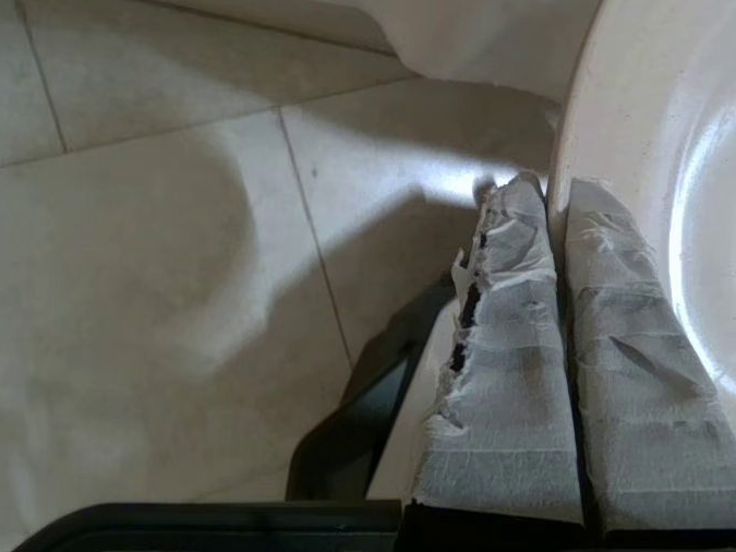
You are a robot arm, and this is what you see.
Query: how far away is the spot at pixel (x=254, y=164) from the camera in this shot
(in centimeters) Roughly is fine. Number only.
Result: 70
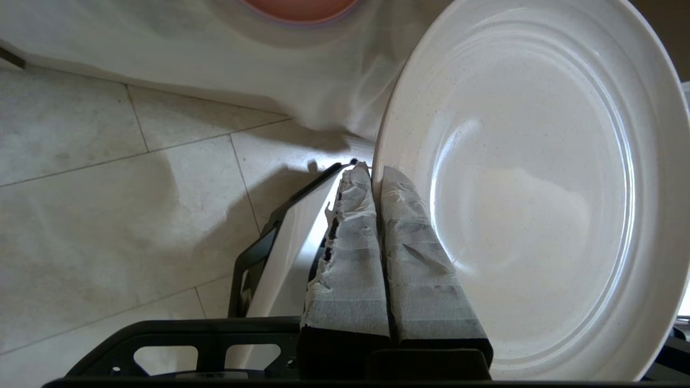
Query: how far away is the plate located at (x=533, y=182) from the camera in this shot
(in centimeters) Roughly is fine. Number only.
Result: 18
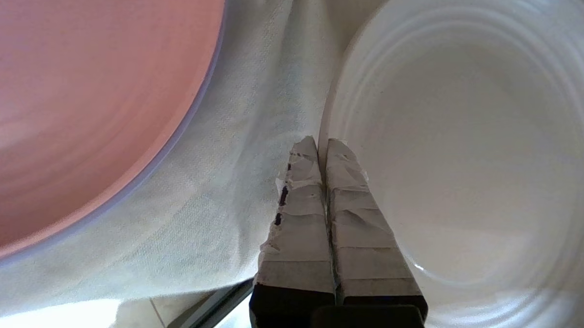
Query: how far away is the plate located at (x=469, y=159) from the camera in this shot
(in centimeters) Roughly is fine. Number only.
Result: 19
